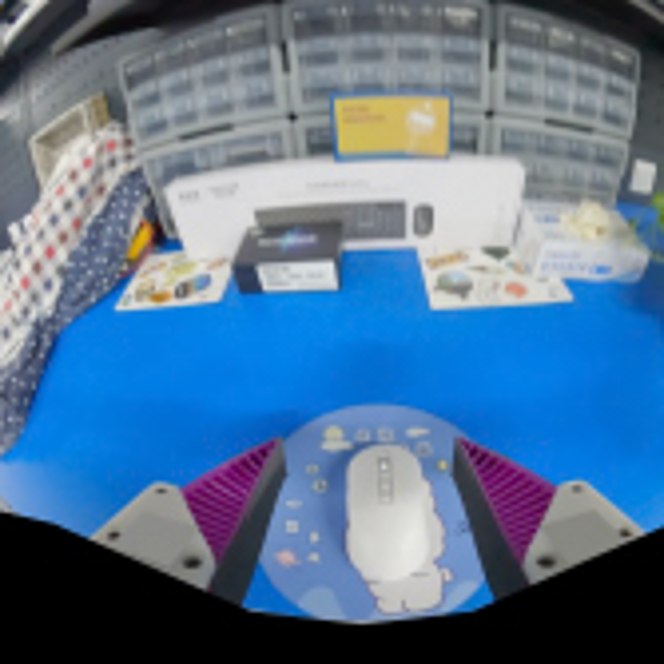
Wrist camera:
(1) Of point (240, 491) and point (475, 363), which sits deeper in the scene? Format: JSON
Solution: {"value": "point (475, 363)"}
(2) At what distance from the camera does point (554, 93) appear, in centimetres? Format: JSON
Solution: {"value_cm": 33.7}
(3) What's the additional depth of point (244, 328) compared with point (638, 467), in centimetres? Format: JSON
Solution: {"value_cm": 20.8}
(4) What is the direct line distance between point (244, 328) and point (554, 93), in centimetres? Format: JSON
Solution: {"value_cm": 55.9}
